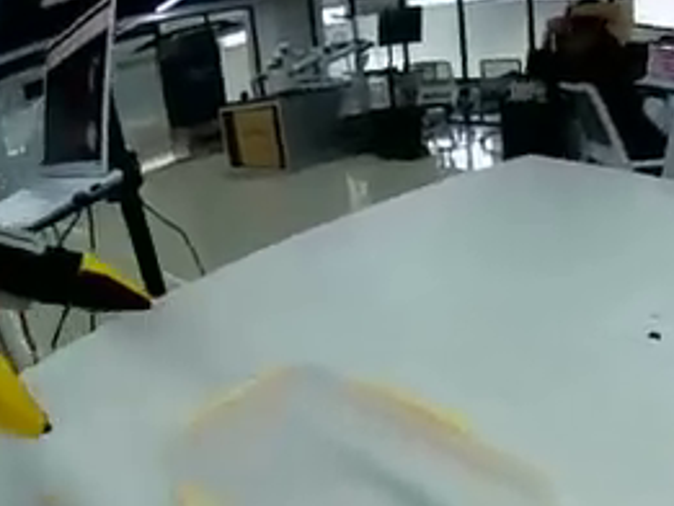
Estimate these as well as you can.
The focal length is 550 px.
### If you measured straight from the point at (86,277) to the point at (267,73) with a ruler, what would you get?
5.30 metres.

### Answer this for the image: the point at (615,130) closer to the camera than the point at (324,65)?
Yes.

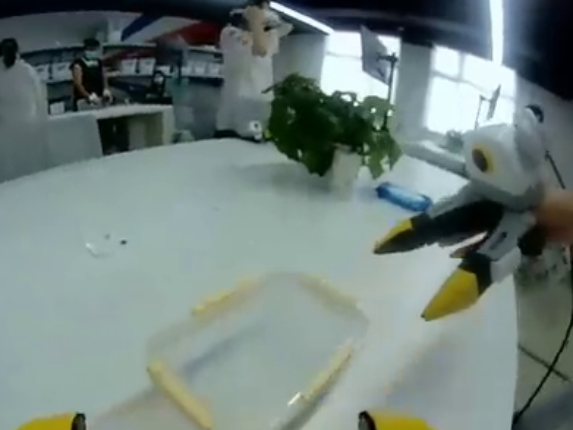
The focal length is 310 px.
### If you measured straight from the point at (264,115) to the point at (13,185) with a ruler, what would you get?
1.07 metres.

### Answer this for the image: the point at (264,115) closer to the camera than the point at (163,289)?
No.

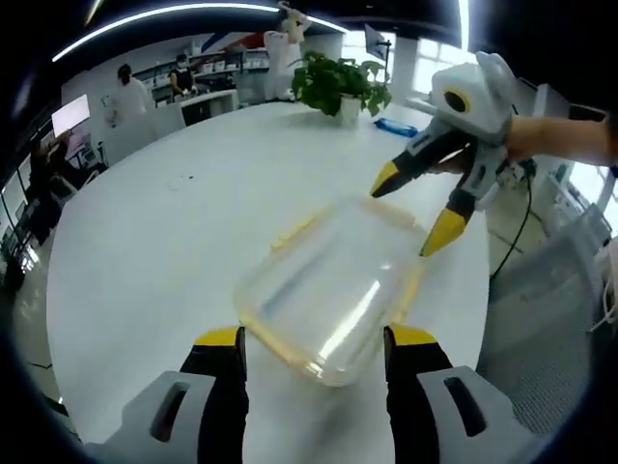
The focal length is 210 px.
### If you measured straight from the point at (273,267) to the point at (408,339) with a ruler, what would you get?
0.16 metres.

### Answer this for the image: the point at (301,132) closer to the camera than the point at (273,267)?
No.

